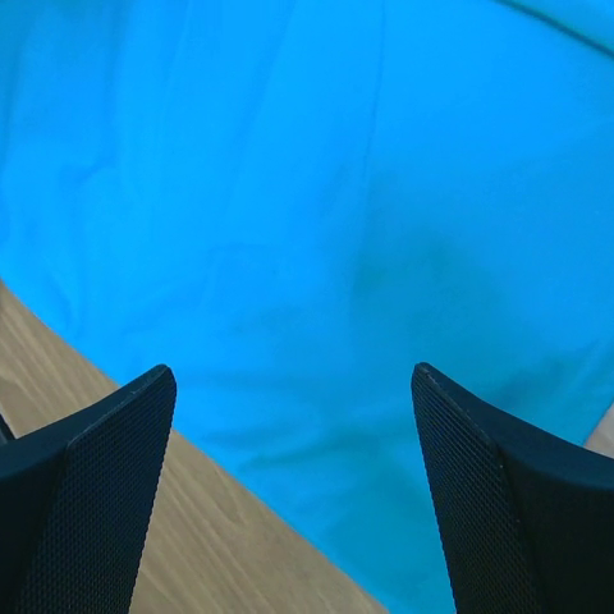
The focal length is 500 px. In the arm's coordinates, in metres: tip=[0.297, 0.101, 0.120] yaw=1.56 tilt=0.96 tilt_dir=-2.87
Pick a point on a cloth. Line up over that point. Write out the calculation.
Cloth: pixel (291, 201)
Where the gripper would land: (378, 355)
Error right in the picture ≈ -0.045 m
Error up in the picture ≈ 0.081 m
Picture right, in the arm's axes = (cos(yaw), sin(yaw)) = (cos(1.56), sin(1.56)) = (0.011, 1.000)
Picture up, in the arm's axes = (-sin(yaw), cos(yaw)) = (-1.000, 0.011)
Move = error right · picture right + error up · picture up = -0.045 · (0.011, 1.000) + 0.081 · (-1.000, 0.011) = (-0.081, -0.044) m
New position = tip + move = (0.297, 0.101) + (-0.081, -0.044) = (0.216, 0.057) m
Length of the move = √((-0.081)² + (-0.044)²) = 0.092 m
Lined up before the move (within 0.02 m)? 0.092 ≥ 0.02, so no
